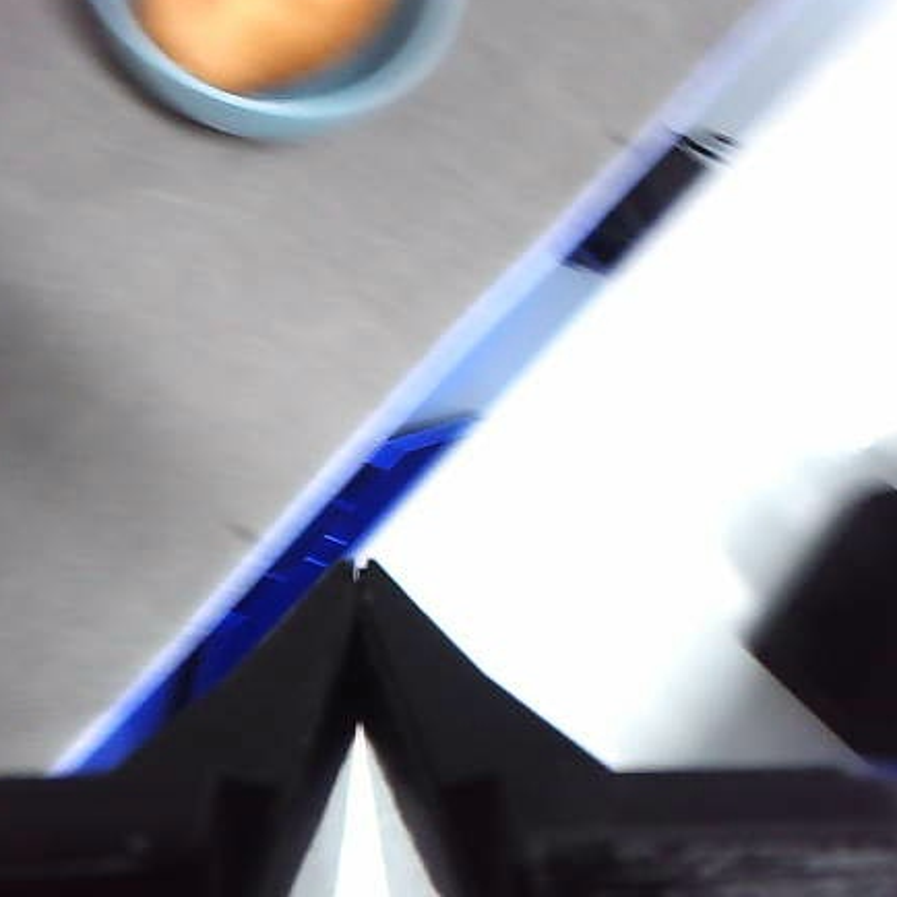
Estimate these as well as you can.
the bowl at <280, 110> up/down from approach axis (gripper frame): 5 centimetres up
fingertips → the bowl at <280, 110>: 21 centimetres
